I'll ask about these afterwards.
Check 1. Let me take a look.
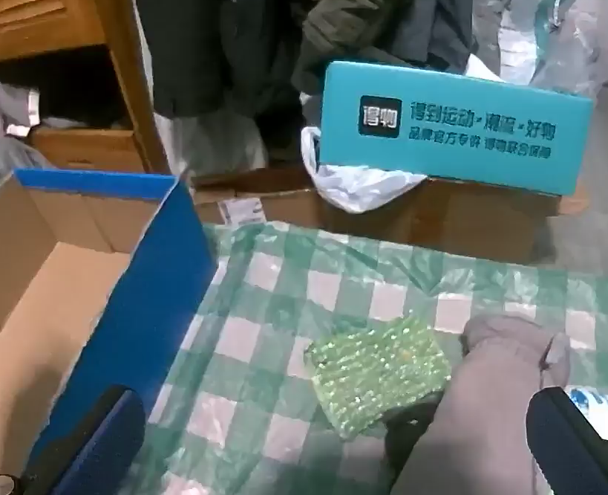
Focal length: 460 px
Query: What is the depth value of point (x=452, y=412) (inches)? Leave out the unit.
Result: 10.3
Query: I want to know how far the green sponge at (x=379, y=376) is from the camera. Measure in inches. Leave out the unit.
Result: 13.4
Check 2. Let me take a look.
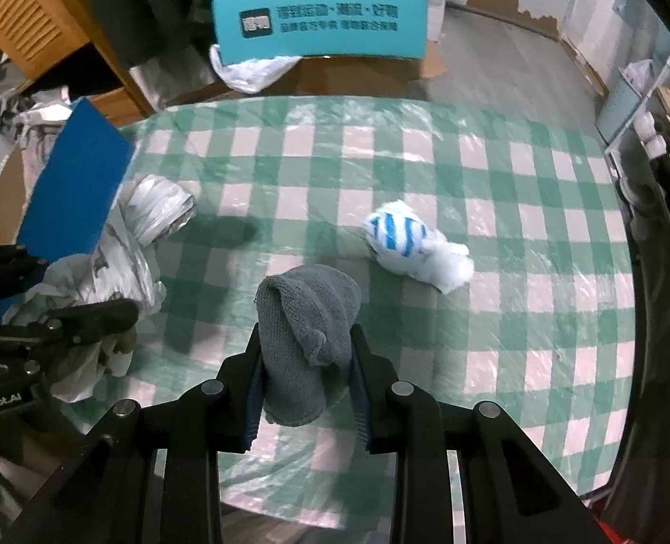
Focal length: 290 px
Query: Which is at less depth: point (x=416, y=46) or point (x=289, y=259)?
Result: point (x=289, y=259)
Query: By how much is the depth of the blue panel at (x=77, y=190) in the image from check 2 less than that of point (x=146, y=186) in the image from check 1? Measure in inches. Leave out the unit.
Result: 5.9
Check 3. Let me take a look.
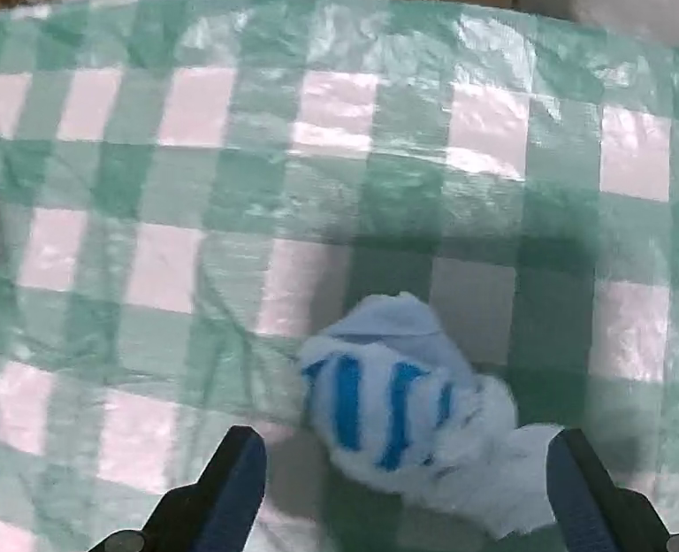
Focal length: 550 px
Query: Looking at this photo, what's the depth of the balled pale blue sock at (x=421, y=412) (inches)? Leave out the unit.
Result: 5.4
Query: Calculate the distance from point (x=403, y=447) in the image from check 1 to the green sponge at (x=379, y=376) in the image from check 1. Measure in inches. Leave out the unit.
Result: 2.4
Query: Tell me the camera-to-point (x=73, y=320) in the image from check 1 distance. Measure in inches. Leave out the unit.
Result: 16.1
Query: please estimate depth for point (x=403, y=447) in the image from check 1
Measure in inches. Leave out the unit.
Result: 11.7
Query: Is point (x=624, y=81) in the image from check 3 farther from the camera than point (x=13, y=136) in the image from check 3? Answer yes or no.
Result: no
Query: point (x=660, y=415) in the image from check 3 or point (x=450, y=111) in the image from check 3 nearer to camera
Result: point (x=660, y=415) in the image from check 3
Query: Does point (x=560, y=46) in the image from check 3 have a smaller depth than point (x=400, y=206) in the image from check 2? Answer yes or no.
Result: yes
